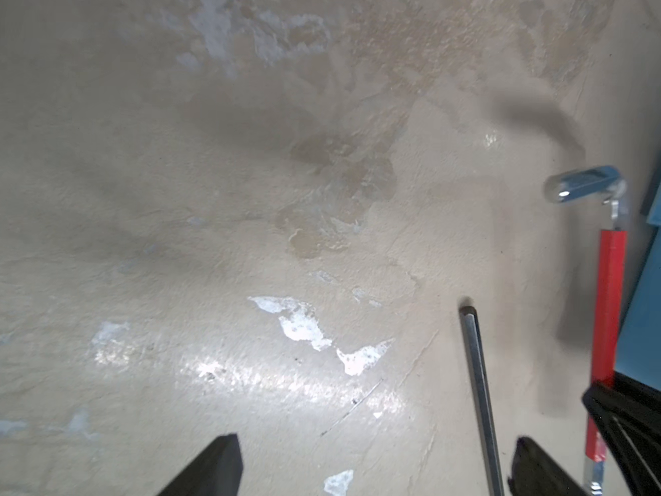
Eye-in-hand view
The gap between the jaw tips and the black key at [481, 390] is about 12.4 centimetres.
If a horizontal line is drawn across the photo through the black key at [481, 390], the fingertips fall below it.
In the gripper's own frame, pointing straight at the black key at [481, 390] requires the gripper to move down.
